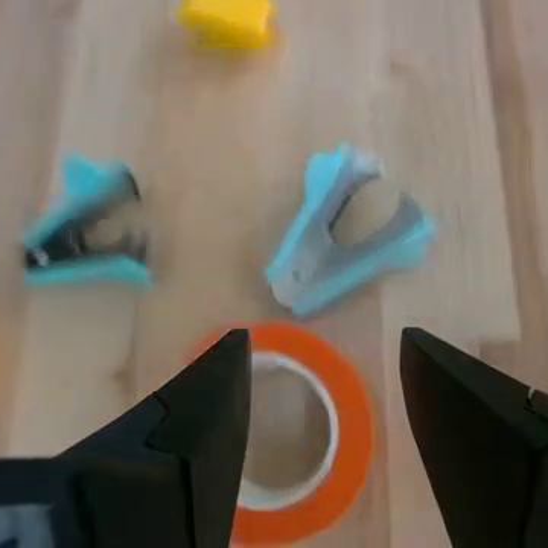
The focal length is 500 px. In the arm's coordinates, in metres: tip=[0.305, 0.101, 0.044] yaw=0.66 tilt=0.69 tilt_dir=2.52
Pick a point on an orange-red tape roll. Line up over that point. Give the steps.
Orange-red tape roll: at (341, 442)
Spot straight below the gripper: (357, 374)
Offset right in the picture ≈ -0.006 m
Offset up in the picture ≈ -0.019 m
Picture right, in the arm's axes = (cos(yaw), sin(yaw)) = (cos(0.66), sin(0.66)) = (0.790, 0.613)
Picture up, in the arm's axes = (-sin(yaw), cos(yaw)) = (-0.613, 0.790)
Move = offset right × picture right + offset up × picture up = -0.006 × (0.790, 0.613) + (-0.019) × (-0.613, 0.790) = (0.007, -0.019) m
Goal = tip + move = (0.305, 0.101) + (0.007, -0.019) = (0.312, 0.082) m
Distance to move = √(0.007² + (-0.019)²) = 0.02025 m
Lined up before the move (within 0.02 m)? 0.02025 ≥ 0.02, so no
